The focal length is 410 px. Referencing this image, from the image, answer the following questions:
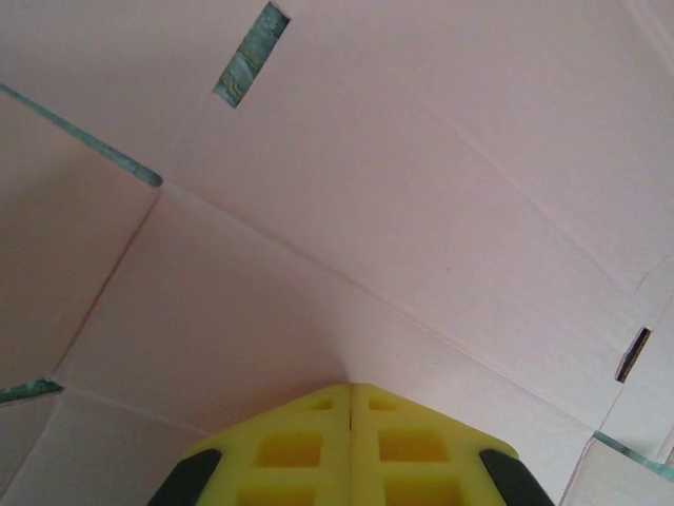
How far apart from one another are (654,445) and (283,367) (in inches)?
5.83

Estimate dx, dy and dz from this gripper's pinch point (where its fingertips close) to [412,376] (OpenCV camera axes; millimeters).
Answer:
(16, -5, 8)

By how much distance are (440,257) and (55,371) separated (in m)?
0.081

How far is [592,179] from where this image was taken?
117mm

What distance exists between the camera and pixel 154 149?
7.1cm

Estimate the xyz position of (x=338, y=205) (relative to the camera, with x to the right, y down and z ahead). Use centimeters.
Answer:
(-0.1, -1.0, 8.7)

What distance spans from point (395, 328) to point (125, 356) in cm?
5.6

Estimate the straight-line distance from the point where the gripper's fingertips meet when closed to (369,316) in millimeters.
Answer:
21

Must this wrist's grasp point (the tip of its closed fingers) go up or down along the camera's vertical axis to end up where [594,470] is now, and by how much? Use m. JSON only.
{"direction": "down", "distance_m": 0.037}

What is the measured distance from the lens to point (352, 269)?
90mm

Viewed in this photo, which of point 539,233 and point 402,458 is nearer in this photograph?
point 402,458

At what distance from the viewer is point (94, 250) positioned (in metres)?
0.070

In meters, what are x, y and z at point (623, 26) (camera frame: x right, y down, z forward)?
(0.078, -0.063, 0.114)

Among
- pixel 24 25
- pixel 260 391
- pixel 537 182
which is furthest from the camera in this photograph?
pixel 537 182

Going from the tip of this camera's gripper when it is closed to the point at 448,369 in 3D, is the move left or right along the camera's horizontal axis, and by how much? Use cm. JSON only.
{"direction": "right", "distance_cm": 2.6}

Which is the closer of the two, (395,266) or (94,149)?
(94,149)

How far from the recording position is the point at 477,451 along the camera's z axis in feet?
0.204

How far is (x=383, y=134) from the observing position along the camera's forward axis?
0.089m

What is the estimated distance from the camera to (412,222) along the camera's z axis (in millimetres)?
94

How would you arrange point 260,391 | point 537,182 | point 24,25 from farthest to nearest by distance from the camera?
point 537,182 → point 260,391 → point 24,25

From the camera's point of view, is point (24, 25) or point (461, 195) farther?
point (461, 195)

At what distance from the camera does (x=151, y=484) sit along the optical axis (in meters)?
0.079

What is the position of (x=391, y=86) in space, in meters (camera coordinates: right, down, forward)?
(0.010, -0.035, 0.088)

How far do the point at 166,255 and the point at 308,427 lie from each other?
0.129ft

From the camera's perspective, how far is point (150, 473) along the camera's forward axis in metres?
0.079

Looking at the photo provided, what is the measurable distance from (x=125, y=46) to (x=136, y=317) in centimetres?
4.6
